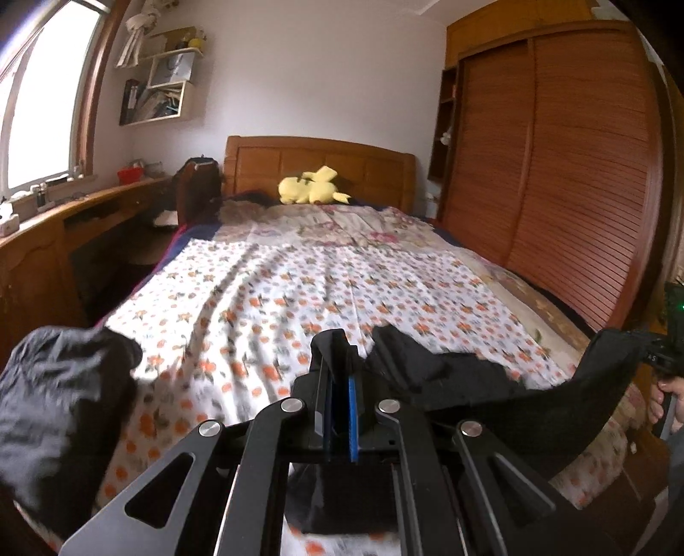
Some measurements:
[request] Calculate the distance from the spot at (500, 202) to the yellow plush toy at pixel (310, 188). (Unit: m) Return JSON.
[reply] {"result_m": 1.17}
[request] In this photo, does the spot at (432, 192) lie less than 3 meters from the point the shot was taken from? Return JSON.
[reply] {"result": true}
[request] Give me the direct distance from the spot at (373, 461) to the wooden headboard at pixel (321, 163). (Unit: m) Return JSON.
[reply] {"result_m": 1.95}
